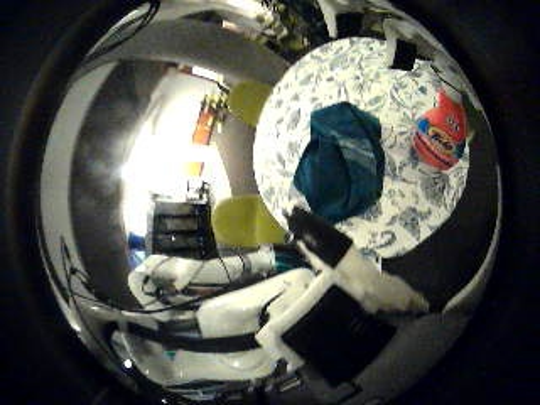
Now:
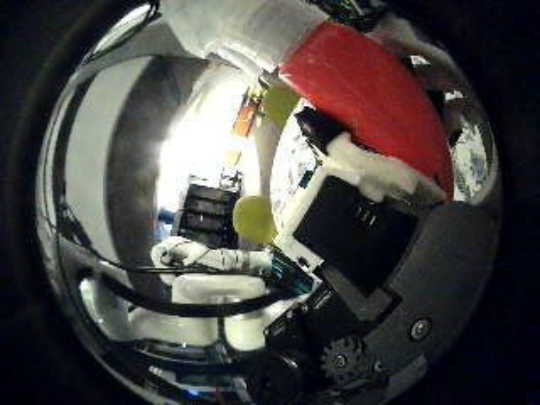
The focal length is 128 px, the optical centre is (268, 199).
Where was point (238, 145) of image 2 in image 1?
[200, 155]
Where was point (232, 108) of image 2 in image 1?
[191, 117]
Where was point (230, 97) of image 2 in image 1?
[189, 106]
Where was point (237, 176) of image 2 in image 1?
[203, 187]
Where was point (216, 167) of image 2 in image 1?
[178, 182]
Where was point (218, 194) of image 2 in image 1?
[187, 209]
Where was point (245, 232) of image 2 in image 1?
[228, 236]
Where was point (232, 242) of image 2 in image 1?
[212, 254]
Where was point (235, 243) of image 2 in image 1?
[215, 258]
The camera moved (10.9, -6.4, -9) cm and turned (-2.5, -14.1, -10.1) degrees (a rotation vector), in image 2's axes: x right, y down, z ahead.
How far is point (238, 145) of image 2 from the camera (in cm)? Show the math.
Same point in image 1: (200, 155)
Lens distortion: too large to triangulate
Depth by eye ≈ 520.2 cm
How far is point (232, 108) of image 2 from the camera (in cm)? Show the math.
Same point in image 1: (191, 117)
Lens distortion: too large to triangulate
Depth by eye ≈ 473.4 cm
